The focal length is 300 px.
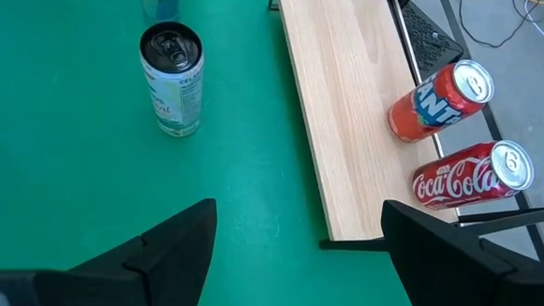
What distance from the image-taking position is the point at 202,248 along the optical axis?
8.9 centimetres

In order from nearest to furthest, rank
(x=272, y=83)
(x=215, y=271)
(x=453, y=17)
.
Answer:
(x=215, y=271) → (x=272, y=83) → (x=453, y=17)

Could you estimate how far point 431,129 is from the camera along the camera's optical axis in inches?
15.21

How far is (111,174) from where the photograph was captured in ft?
1.223

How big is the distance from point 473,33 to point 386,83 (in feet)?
6.641

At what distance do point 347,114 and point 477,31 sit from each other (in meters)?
2.155

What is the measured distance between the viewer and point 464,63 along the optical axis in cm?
34.3

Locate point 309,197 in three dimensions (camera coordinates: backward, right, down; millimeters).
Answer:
(-427, 53, 64)

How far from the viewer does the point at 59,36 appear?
41.0 cm

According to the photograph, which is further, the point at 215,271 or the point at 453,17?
the point at 453,17

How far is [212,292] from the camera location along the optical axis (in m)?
0.350

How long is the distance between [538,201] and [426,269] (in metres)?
2.151

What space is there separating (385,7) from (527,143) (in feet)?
6.027

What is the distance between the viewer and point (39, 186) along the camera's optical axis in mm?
349

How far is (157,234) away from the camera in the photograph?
75mm

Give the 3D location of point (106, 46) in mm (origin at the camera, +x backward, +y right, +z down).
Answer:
(-423, -232, -149)

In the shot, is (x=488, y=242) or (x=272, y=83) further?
(x=272, y=83)

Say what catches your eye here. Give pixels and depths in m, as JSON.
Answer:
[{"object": "Fanta", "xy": [434, 100], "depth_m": 0.351}, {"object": "Coke", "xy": [475, 177], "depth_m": 0.321}]
